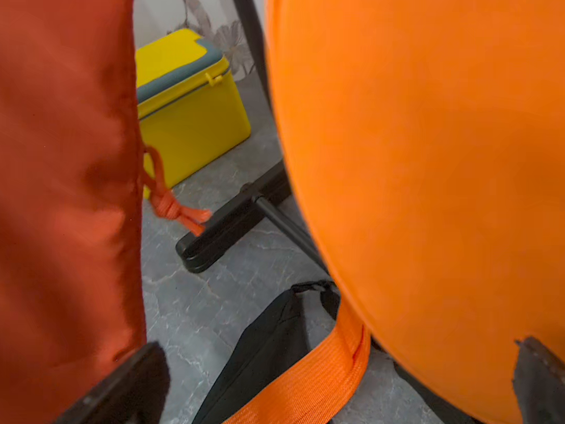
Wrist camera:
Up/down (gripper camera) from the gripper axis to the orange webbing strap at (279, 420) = Down
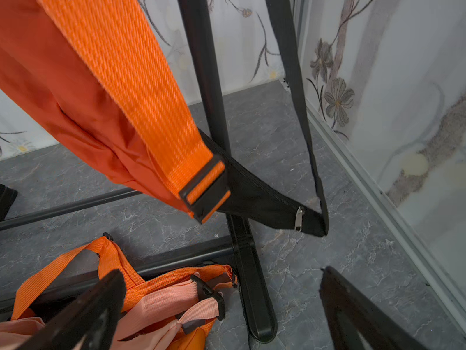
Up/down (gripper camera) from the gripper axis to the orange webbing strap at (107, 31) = Up
